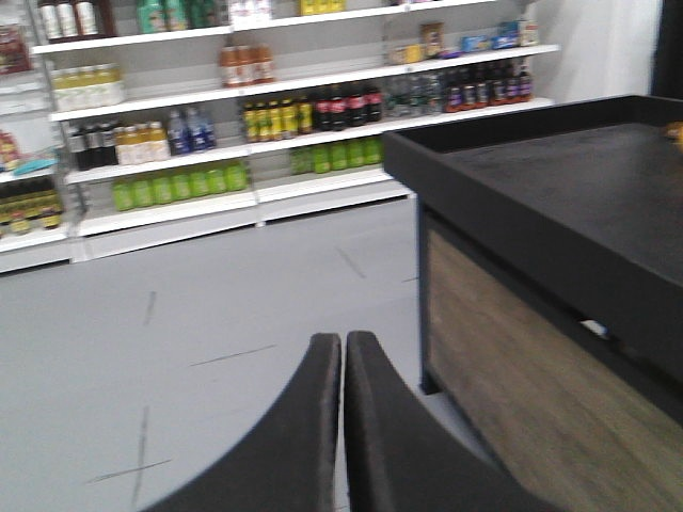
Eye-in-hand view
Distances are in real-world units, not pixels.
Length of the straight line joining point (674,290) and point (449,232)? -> 64.4 centimetres
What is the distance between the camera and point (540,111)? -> 133.7 centimetres
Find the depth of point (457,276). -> 114.5 centimetres
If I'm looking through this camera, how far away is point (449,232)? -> 113.7 centimetres
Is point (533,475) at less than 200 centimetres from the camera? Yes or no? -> yes
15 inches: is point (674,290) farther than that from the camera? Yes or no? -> yes
